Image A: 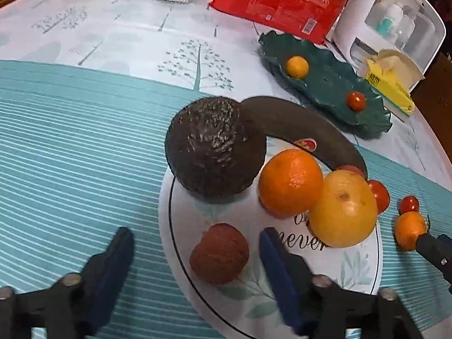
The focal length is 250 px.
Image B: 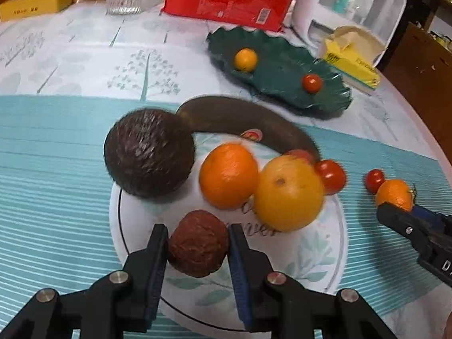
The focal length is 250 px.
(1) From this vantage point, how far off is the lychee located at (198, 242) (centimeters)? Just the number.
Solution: 10.3
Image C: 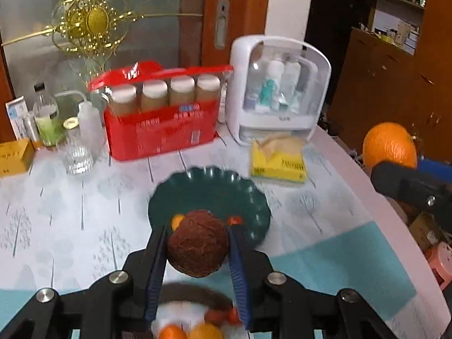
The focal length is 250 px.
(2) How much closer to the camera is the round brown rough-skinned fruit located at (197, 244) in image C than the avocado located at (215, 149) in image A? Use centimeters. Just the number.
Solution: 2.0
